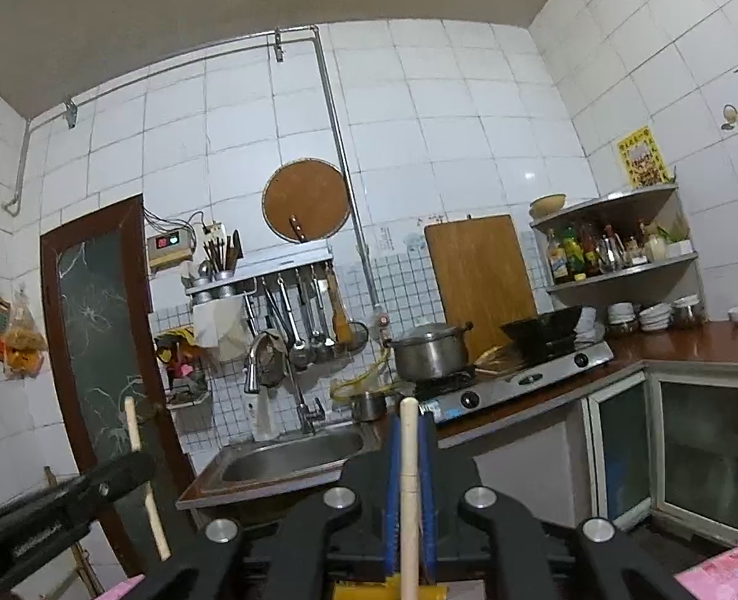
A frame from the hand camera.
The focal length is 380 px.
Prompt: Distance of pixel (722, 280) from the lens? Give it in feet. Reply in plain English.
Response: The depth is 3.5 ft.

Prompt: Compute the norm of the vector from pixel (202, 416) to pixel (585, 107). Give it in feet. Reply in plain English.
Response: Approximately 7.9 ft.

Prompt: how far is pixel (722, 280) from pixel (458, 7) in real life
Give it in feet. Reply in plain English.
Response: Looks like 6.4 ft.

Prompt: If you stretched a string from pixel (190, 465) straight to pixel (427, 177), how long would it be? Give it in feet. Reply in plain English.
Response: Just about 5.3 ft.

